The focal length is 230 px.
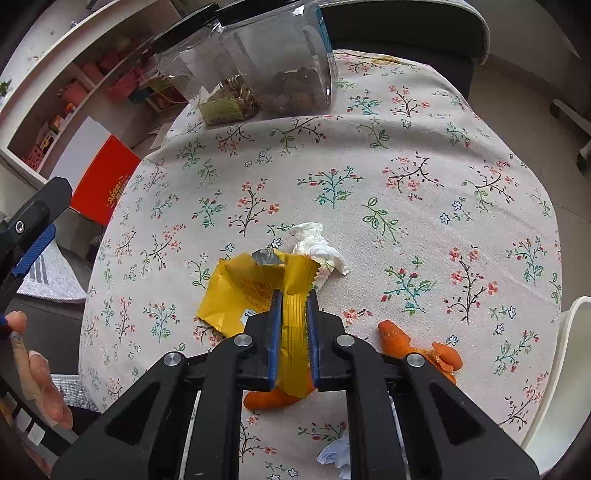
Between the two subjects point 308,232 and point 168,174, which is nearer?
point 308,232

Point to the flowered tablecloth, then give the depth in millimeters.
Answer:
(369, 185), 185 millimeters

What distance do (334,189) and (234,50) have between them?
177 millimetres

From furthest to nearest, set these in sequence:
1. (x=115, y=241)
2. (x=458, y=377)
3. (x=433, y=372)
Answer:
(x=115, y=241) > (x=458, y=377) > (x=433, y=372)

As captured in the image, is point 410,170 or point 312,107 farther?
point 312,107

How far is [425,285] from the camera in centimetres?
14.4

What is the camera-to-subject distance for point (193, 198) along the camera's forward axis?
239mm

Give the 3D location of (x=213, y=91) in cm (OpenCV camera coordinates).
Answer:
(-10.1, -18.5, 22.3)

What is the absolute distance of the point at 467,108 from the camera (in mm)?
205

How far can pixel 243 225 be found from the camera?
207mm

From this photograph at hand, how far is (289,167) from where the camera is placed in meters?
0.216

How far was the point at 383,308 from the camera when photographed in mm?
148

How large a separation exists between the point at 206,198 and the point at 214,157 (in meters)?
0.061

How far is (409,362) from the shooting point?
0.209ft

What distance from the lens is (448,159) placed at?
172mm

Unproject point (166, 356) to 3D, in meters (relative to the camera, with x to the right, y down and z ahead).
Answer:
(-0.046, 0.041, 0.064)

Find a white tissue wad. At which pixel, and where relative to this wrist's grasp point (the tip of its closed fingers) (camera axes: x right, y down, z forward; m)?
[318,247], offset (0.014, -0.032, 0.023)

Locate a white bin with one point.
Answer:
[569, 369]

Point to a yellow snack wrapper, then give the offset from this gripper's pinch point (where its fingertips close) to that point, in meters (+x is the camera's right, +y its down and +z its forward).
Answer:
(236, 292), offset (-0.047, 0.004, 0.044)

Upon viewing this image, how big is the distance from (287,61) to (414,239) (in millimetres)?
203

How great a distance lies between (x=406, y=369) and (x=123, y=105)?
1.512 m
